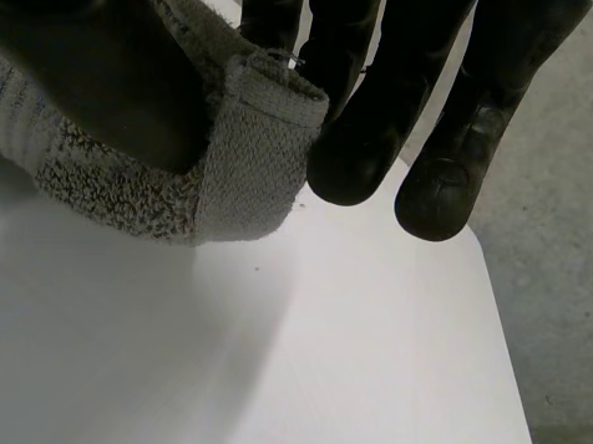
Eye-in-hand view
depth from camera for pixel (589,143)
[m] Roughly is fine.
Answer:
about 0.62 m
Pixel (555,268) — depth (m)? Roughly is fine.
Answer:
about 0.70 m
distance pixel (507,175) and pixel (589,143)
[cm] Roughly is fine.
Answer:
about 10 cm
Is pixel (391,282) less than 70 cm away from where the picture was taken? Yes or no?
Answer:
yes
